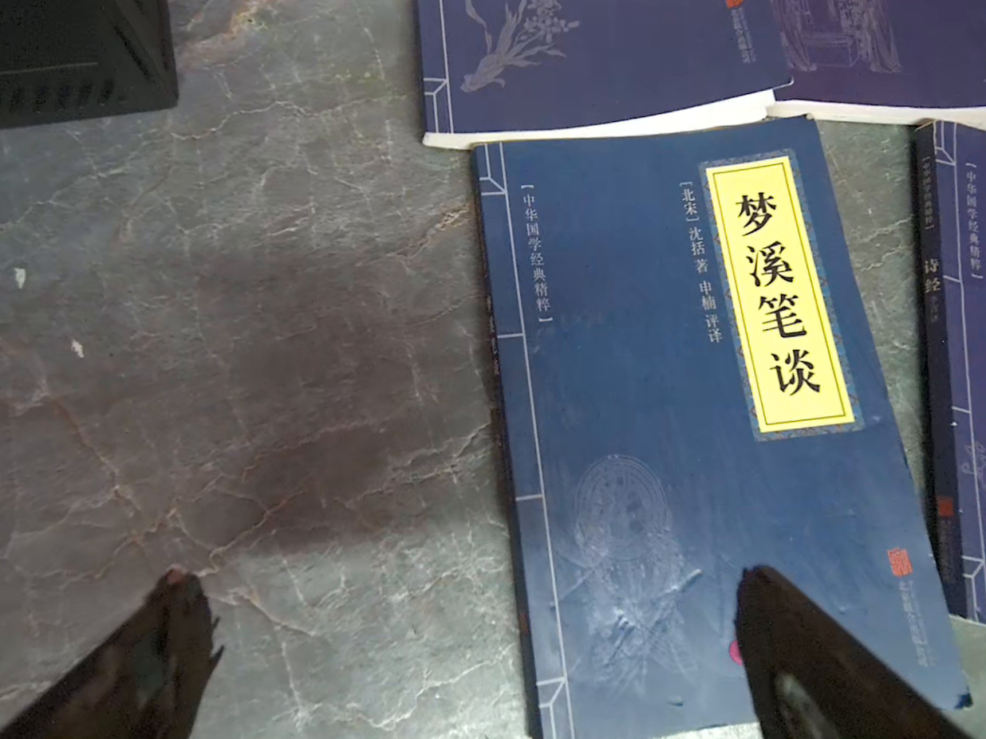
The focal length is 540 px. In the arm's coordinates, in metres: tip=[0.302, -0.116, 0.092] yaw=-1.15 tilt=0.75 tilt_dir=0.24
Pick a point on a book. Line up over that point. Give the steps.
Book: pixel (706, 454)
Going straight down, the gripper lands at: (431, 529)
Error right in the image ≈ 0.092 m
Error up in the image ≈ 0.022 m
Image right, in the arm's axes = (cos(yaw), sin(yaw)) = (cos(-1.15), sin(-1.15)) = (0.408, -0.913)
Image up, in the arm's axes = (-sin(yaw), cos(yaw)) = (0.913, 0.408)
Move = error right · image right + error up · image up = 0.092 · (0.408, -0.913) + 0.022 · (0.913, 0.408) = (0.058, -0.075) m
Target = tip + move = (0.302, -0.116) + (0.058, -0.075) = (0.360, -0.191) m
Length of the move = √(0.058² + (-0.075)²) = 0.095 m
Lined up to begin with (within 0.02 m)? 0.095 ≥ 0.02, so no
